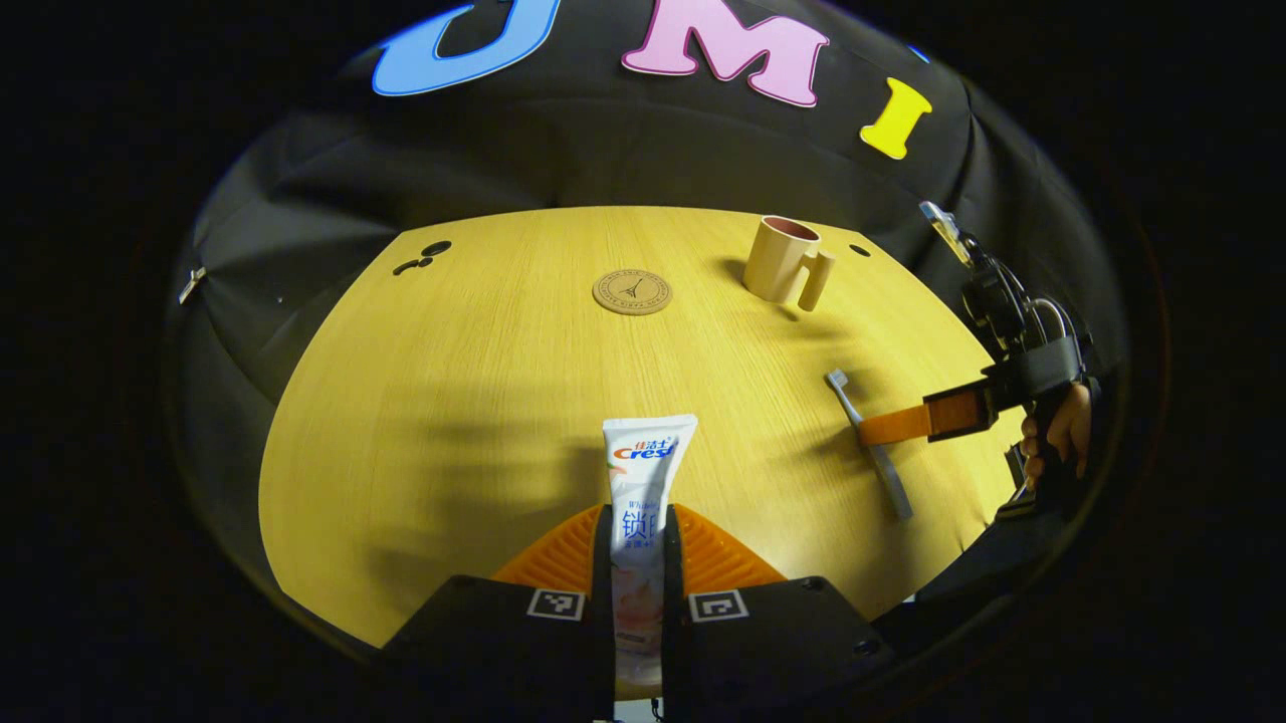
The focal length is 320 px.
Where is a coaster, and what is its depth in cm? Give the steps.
Location: (632, 292)
Edges: (592, 292), (671, 292)
Apparent size = 671 - 592 = 79 px
True size ≈ 9.1 cm
Distance = focal length * true size / apparent size = 320 * 9.1 / 79 = 36.9 cm
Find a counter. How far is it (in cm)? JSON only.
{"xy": [482, 382], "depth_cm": 26.2}
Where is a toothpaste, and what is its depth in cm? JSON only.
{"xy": [643, 492], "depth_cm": 13.0}
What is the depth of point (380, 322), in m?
0.301
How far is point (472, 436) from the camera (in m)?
0.227
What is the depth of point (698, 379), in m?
0.283
